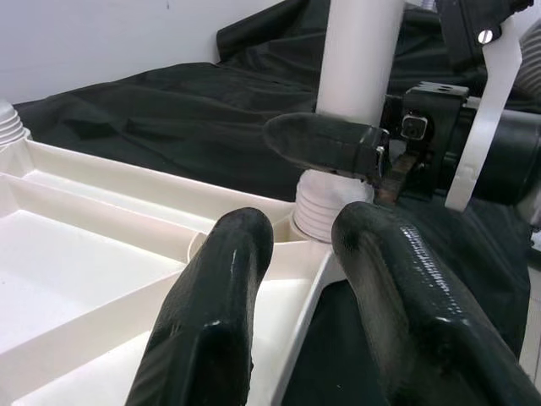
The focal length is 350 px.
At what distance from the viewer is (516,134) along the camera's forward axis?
5.86 inches

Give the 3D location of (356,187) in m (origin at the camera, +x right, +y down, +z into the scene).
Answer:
(0.045, -0.008, 0.190)

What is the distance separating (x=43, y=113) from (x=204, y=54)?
43.5 cm

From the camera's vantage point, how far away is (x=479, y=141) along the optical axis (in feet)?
0.49

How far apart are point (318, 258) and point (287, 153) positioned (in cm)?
7.5

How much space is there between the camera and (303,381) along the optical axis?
189mm

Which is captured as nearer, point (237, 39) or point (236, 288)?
point (236, 288)

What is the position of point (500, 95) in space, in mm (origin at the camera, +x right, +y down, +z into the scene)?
(93, -44, 142)

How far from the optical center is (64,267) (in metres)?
0.24

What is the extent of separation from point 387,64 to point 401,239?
119 mm

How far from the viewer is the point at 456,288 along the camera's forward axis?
2.38 inches

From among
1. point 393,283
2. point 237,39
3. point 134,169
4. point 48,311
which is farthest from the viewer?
point 237,39

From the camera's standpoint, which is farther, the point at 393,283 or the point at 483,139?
the point at 483,139

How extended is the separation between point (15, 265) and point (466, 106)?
0.29 m

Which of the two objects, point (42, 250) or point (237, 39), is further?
point (237, 39)

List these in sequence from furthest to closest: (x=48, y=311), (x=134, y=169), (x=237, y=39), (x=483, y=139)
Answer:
(x=237, y=39), (x=134, y=169), (x=48, y=311), (x=483, y=139)

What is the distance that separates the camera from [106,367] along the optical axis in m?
0.17

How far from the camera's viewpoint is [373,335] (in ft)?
0.24

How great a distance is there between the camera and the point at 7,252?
0.812 ft

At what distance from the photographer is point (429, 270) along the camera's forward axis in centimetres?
6.3

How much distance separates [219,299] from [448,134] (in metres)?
0.14

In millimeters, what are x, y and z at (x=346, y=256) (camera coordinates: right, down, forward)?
(19, 14, 91)

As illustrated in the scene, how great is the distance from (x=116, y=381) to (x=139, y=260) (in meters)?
0.09
